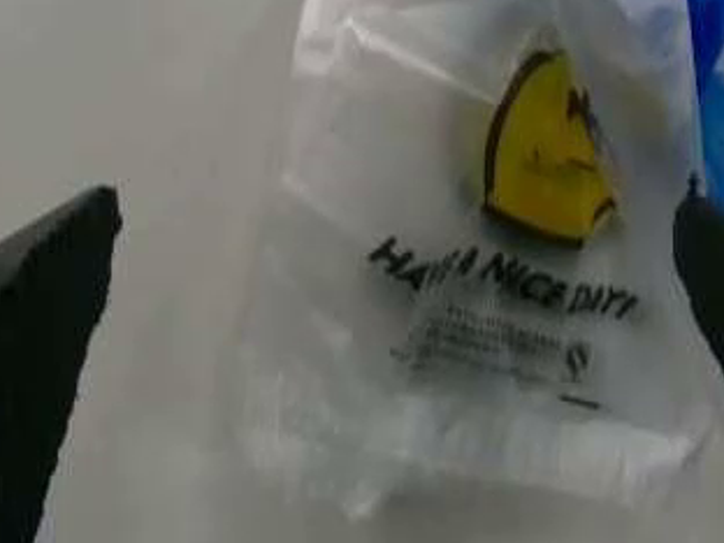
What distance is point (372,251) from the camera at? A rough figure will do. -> about 40 cm
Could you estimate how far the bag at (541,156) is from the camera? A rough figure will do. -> about 42 cm
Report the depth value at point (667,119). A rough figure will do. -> about 42 cm
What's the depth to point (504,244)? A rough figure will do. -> about 43 cm
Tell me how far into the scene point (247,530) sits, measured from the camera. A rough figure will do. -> about 55 cm
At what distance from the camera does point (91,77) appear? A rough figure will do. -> about 41 cm
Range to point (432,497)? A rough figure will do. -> about 58 cm
